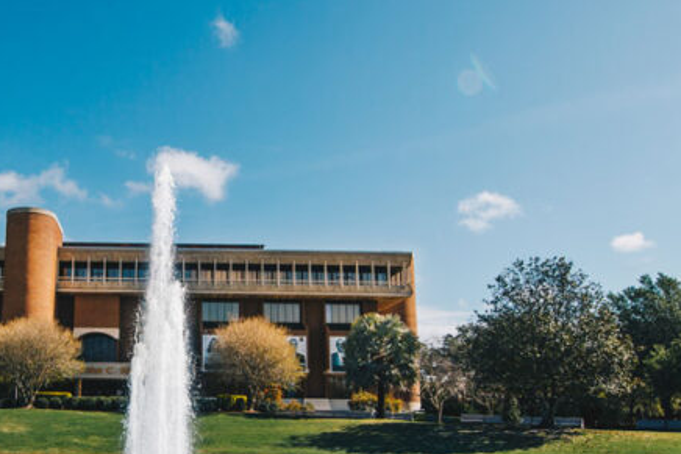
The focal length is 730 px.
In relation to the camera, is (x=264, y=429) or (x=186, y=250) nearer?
(x=264, y=429)

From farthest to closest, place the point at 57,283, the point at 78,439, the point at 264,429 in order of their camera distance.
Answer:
the point at 57,283
the point at 264,429
the point at 78,439

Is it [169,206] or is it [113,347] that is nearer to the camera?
[169,206]

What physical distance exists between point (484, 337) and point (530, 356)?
1.90 meters

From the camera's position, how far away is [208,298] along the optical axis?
59956 millimetres

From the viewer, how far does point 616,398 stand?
3873 cm

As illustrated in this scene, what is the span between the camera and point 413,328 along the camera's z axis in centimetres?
6458

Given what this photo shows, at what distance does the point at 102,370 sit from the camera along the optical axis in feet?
180

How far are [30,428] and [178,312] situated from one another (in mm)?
19996

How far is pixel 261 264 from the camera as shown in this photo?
61.7 m

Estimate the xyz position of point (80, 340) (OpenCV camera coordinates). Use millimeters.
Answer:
(-20836, 9183, 55449)

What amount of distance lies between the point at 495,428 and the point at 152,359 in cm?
2290

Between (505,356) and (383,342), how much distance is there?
16746mm

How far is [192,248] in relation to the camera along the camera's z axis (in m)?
64.1

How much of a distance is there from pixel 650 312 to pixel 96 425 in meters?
49.2

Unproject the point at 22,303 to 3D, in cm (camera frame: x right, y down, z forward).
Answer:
(-2422, 581, 5202)

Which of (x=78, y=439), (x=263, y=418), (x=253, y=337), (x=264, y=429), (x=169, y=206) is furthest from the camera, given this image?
(x=253, y=337)

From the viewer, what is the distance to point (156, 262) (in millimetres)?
14929

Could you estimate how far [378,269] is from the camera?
64271mm

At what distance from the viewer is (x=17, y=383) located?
138 feet

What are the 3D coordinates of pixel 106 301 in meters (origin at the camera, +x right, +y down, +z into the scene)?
(-19.11, 6.16, 57.25)

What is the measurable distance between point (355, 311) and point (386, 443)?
3625 cm
